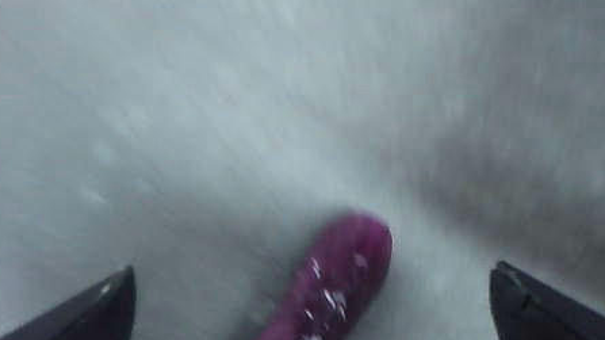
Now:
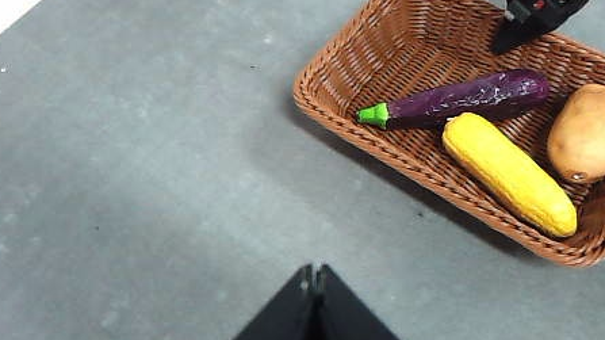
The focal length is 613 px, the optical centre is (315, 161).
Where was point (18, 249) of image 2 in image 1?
[111, 204]
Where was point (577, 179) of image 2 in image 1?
out of view
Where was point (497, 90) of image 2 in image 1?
out of view
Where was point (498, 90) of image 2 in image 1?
out of view
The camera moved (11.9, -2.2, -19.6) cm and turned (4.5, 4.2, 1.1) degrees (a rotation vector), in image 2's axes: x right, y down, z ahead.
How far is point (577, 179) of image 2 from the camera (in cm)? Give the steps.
Same point in image 1: out of view, so can't triangulate
Estimated depth ≈ 50.4 cm
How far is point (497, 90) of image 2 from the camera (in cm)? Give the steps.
Same point in image 1: out of view, so can't triangulate
Estimated depth ≈ 53.8 cm
